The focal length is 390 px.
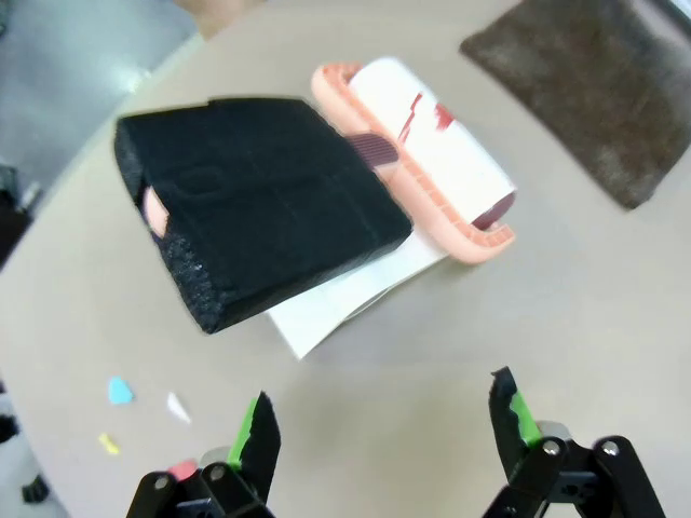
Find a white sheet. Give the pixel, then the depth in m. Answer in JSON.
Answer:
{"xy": [356, 302], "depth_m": 0.152}

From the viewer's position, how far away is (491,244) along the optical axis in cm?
17.5

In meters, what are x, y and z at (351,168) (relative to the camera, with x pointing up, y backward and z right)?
(0.036, -0.144, 0.002)

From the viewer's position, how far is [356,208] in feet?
0.435

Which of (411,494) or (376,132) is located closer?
(376,132)

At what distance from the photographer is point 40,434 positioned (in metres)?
0.283

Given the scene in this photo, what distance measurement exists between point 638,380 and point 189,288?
0.265 m

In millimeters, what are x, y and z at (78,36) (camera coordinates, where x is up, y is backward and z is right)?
(1012, -1227, -1180)

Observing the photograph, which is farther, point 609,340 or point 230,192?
point 609,340

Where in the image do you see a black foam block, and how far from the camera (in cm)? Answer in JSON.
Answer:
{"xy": [259, 206], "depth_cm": 11.3}

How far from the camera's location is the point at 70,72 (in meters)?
1.316

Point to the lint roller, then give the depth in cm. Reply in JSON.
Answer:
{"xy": [432, 163], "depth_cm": 18.2}

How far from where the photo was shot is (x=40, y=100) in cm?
132.8

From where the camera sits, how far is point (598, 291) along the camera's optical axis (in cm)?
21.2

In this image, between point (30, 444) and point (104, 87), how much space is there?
1700 mm

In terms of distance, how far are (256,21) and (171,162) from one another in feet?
0.806

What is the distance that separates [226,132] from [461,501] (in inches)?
9.68

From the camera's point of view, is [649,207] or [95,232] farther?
[95,232]

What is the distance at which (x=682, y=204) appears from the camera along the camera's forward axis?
0.203 meters

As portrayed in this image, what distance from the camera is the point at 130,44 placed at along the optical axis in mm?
1355
